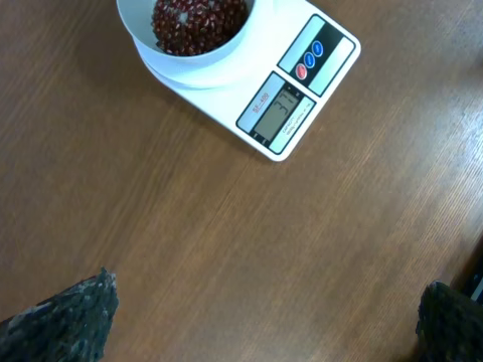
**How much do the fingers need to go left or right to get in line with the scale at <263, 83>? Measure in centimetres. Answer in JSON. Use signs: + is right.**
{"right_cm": -1.0}

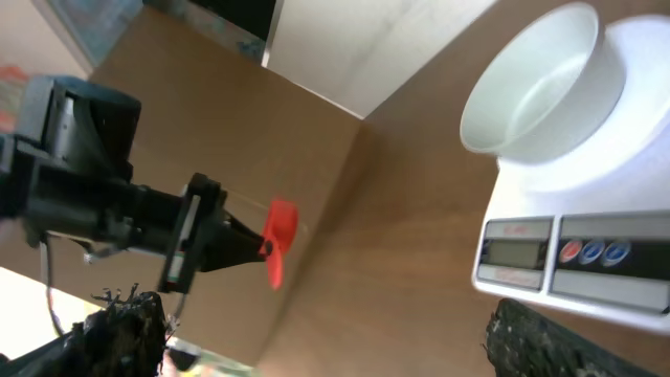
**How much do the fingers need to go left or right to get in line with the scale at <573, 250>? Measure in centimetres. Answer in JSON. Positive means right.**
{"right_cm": 16.2}

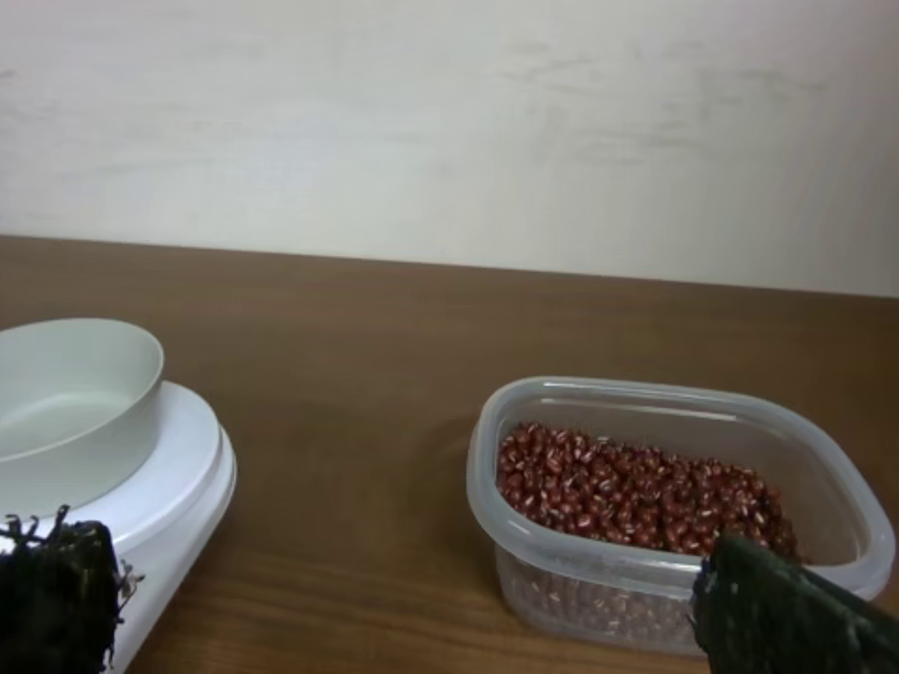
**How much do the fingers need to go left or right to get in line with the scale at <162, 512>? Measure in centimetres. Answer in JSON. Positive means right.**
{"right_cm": -11.8}

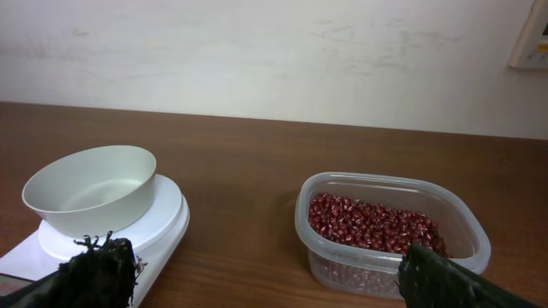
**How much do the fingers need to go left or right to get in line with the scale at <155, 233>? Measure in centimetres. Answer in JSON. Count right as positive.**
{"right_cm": -11.8}

